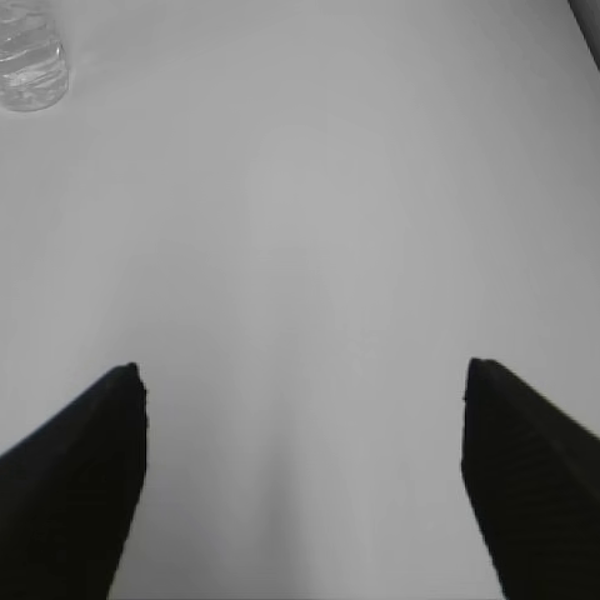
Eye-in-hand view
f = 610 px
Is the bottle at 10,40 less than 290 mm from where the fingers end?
No.
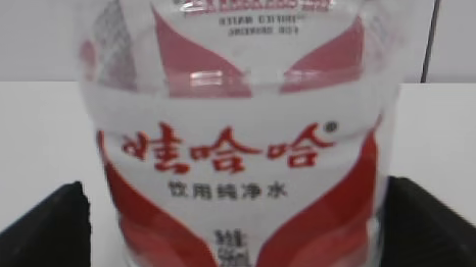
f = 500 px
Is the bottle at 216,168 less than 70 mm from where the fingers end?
Yes.
